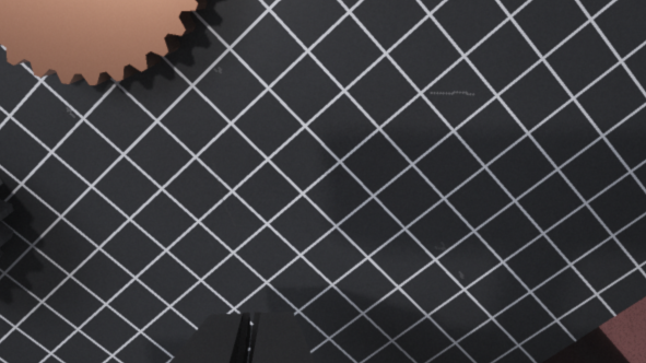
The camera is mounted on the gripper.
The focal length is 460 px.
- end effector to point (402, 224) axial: 0.9 inches
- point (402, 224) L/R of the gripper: right
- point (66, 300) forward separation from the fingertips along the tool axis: 1.0 inches
